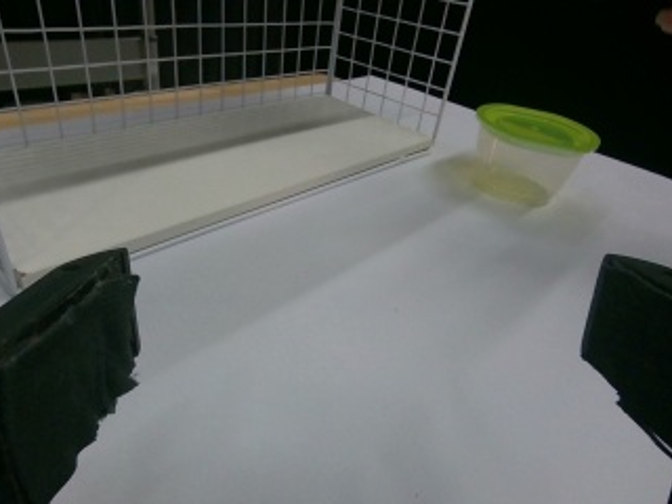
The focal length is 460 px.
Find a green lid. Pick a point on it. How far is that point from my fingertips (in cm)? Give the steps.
Where the fingertips would meet: at (358, 278), depth ≈ 11.2 cm
Green lid: at (534, 129), depth ≈ 39.6 cm
Forward = object depth - fingertip depth = 39.6 - 11.2 = 28.4 cm
Right of the fingertips ≈ 18.1 cm
Down from the fingertips ≈ -11.3 cm
Distance = √(forward² + right² + down²) = √(28.4² + 18.1² + (-11.3)²) = 35.5 cm
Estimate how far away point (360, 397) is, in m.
0.207
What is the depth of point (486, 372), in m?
0.230
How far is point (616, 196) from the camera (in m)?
0.448
